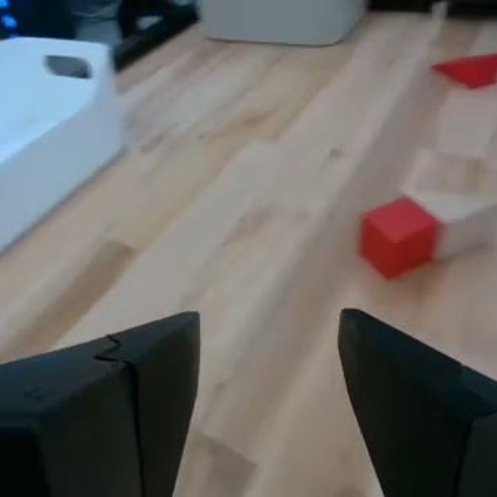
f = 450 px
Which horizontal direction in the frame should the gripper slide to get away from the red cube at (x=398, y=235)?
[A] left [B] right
A
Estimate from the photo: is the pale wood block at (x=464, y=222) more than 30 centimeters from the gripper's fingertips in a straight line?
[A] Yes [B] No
B
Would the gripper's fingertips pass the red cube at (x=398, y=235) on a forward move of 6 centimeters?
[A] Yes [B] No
B
